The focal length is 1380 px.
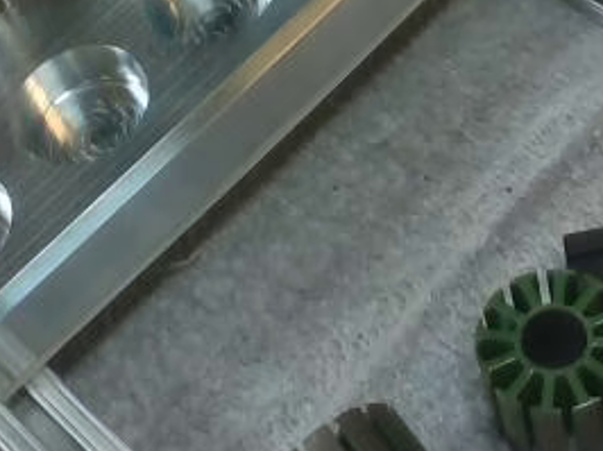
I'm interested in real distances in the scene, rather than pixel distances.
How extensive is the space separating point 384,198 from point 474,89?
0.048 meters

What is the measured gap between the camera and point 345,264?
16.40 inches

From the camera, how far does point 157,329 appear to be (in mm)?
420

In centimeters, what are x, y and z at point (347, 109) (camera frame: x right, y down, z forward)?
(1.5, -3.7, 44.4)

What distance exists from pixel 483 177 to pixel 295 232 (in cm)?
6.0

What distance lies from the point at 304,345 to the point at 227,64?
8.5cm

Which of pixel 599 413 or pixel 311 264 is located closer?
pixel 599 413

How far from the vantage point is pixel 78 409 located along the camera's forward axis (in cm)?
38.6

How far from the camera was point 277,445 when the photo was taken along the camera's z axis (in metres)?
0.393

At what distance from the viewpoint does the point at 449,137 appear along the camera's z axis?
0.431m

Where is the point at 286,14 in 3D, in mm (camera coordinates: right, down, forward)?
(-4, -61, 396)

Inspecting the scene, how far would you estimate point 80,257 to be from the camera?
381 millimetres

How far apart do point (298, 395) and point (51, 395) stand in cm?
7.0

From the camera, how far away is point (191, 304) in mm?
422

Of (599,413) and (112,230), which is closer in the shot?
(599,413)

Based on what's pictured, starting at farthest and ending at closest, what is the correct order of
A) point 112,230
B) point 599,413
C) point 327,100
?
point 327,100 → point 112,230 → point 599,413

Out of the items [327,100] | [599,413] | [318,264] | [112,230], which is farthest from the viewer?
[327,100]

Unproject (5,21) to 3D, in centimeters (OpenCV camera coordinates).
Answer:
(-8.9, -6.1, 41.8)

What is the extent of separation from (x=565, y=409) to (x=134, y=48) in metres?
0.161

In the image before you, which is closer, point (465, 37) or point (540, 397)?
point (540, 397)

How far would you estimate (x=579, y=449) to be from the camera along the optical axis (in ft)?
1.176

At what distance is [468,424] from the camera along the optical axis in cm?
38.3

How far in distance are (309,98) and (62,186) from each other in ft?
0.265
